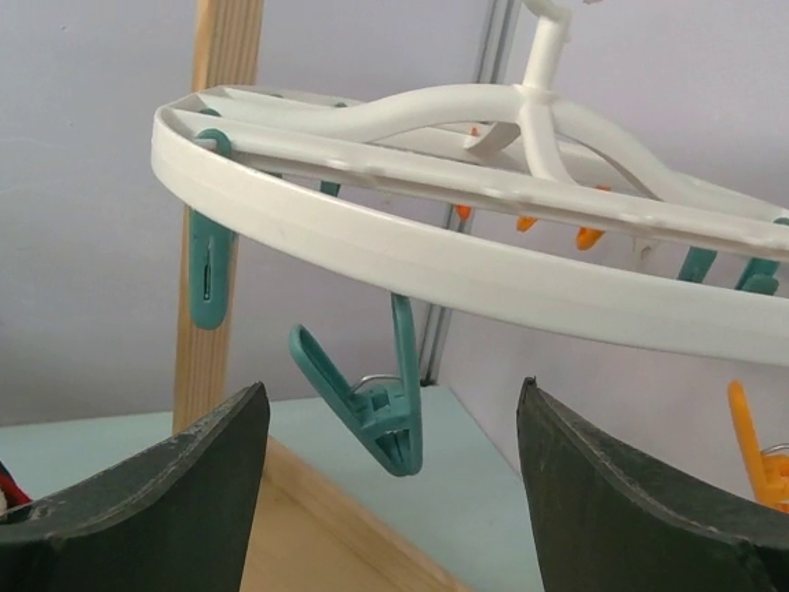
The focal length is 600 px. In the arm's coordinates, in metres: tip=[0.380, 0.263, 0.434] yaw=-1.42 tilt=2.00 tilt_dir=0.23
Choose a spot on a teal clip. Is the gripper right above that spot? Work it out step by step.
Teal clip: at (211, 240)
Spot straight below the gripper: (391, 397)
Error right in the picture ~ -0.069 m
Error up in the picture ~ 0.087 m
Picture right, in the arm's axes = (cos(yaw), sin(yaw)) = (cos(-1.42), sin(-1.42)) = (0.150, -0.989)
Picture up, in the arm's axes = (-sin(yaw), cos(yaw)) = (0.989, 0.150)
Move = error right * picture right + error up * picture up = -0.069 * (0.150, -0.989) + 0.087 * (0.989, 0.150) = (0.076, 0.081) m
Target = tip + move = (0.380, 0.263) + (0.076, 0.081) = (0.456, 0.344) m
Length of the move = sqrt(0.076**2 + 0.081**2) = 0.111 m
Lined up (within 0.02 m)? 0.111 >= 0.02, so no
